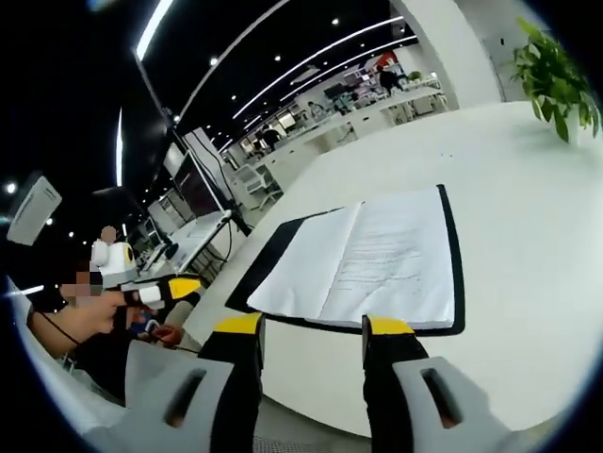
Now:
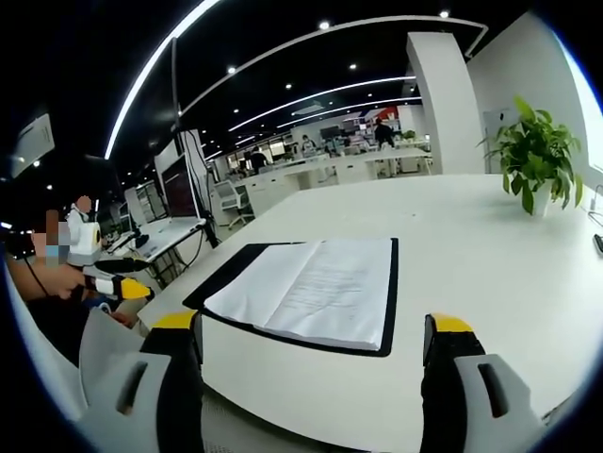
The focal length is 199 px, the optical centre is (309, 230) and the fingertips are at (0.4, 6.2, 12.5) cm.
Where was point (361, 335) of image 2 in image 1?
[432, 311]
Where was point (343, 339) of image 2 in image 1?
[412, 319]
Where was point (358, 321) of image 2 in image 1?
[426, 294]
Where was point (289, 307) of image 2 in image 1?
[343, 289]
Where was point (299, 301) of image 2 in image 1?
[352, 280]
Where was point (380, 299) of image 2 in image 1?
[444, 263]
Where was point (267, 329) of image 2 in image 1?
[321, 321]
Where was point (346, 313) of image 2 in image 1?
[410, 286]
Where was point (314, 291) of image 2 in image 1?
[366, 264]
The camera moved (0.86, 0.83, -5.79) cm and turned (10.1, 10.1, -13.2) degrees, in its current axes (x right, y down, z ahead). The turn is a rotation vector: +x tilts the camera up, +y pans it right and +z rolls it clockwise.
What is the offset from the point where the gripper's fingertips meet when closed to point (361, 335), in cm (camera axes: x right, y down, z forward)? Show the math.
Same point in image 1: (432, 311)
Lens distortion: too large to triangulate
Depth by eye ~ 23.6 cm
Right of the camera ~ 7.0 cm
Down from the camera ~ 14.1 cm
Offset = (right, down, depth) - fingertips = (7.0, 14.1, 23.6) - (0.4, 6.2, 12.5) = (6.6, 7.9, 11.1) cm
Between the fingers? no
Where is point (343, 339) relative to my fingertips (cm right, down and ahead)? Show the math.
Same point in image 1: (412, 319)
Lens distortion: too large to triangulate
Depth by eye ~ 23.9 cm
Right of the camera ~ 4.6 cm
Down from the camera ~ 14.7 cm
Offset = (right, down, depth) - fingertips = (4.6, 14.7, 23.9) - (0.4, 6.2, 12.5) = (4.2, 8.5, 11.4) cm
Between the fingers? no
